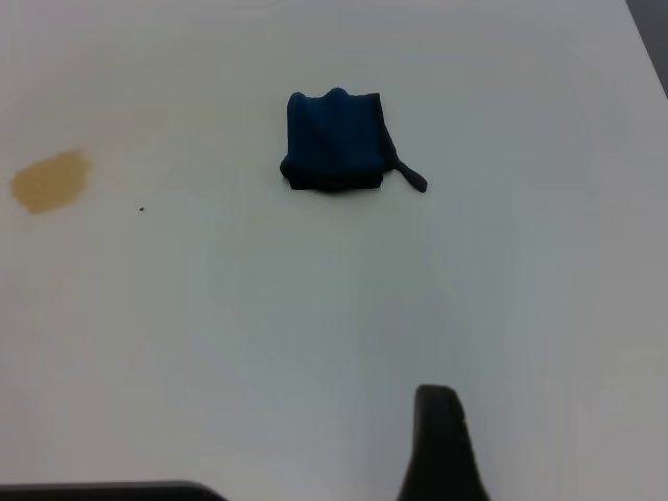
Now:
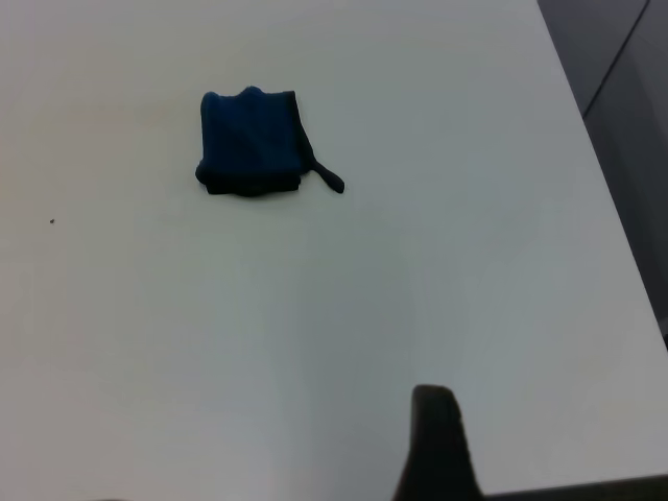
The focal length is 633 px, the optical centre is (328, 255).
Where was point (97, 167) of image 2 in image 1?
[186, 161]
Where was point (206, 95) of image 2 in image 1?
[293, 96]
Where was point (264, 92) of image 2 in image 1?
[349, 94]
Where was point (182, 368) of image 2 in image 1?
[258, 355]
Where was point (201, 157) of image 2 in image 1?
[286, 153]
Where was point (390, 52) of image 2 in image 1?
[477, 60]
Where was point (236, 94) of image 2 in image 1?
[322, 95]
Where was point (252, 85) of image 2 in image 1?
[337, 87]
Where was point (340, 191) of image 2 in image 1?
[423, 190]
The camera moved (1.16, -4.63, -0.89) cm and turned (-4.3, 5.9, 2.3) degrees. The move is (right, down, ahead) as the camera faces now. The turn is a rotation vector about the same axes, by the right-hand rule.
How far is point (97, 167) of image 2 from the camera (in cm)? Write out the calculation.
In image 1: (186, 161)
Lens distortion: small
With the camera's turn undone = (186, 161) rotated by (4.3, -5.9, -2.3) degrees = (108, 116)
Parallax in y = 116 − 167 = -51 px
Pixels from centre = 116 − 255 = -139 px
Depth = (focal length × move down − pixels from centre × move ahead) ÷ parallax = (633 × (-4.63) − (-139) × (-0.89)) ÷ (-51) = (-2930.79 − 123.71) ÷ (-51) = -3054.5 ÷ (-51) = 59.9 cm
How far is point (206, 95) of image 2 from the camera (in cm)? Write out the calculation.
In image 1: (293, 96)
Lens distortion: small
With the camera's turn undone = (293, 96) rotated by (4.3, -5.9, -2.3) degrees = (218, 45)
Parallax in y = 45 − 95 = -50 px
Pixels from centre = 45 − 255 = -210 px
Depth = (focal length × move down − pixels from centre × move ahead) ÷ parallax = (633 × (-4.63) − (-210) × (-0.89)) ÷ (-50) = (-2930.79 − 186.9) ÷ (-50) = -3117.69 ÷ (-50) = 62.4 cm
